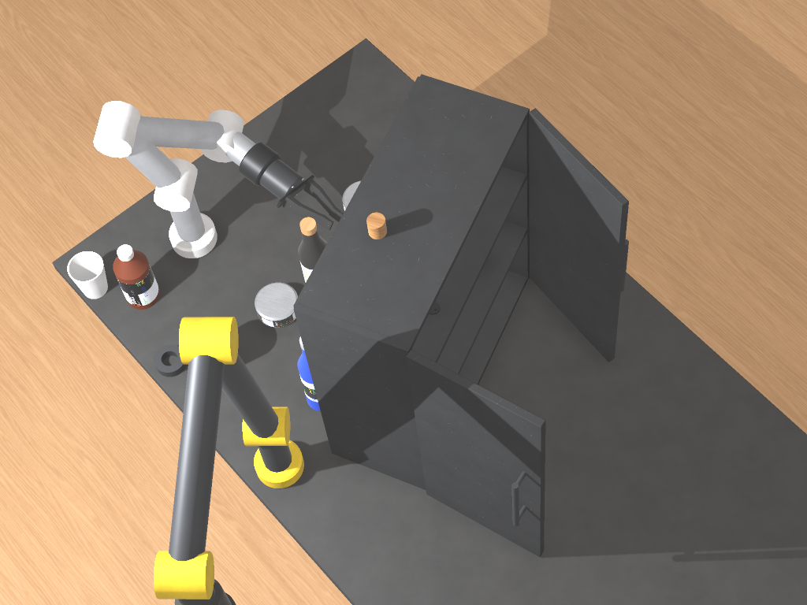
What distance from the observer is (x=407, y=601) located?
2862 mm

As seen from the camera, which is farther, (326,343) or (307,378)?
(307,378)

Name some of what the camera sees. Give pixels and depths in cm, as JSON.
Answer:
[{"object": "can", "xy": [276, 304], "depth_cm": 313.7}, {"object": "bottle", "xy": [135, 278], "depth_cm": 309.3}]

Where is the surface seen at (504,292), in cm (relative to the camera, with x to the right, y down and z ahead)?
(19.5, -1.9, 314.0)

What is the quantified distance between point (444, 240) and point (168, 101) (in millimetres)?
1998

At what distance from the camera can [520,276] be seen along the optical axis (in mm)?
3155

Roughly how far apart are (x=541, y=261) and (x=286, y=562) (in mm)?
1088

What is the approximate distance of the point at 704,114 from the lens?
425.0 centimetres

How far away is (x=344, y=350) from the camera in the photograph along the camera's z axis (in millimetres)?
2583

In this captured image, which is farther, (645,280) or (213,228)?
(645,280)

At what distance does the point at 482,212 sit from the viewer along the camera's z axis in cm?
281.0

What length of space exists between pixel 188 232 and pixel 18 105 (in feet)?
4.720

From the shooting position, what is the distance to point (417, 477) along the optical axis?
2.928 metres

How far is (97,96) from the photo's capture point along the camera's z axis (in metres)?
4.419

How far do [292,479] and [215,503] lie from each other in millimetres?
885

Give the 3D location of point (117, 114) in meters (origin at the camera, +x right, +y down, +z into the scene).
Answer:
(-0.513, -0.338, 2.923)

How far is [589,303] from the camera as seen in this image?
9.739ft

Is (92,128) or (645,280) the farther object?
(92,128)
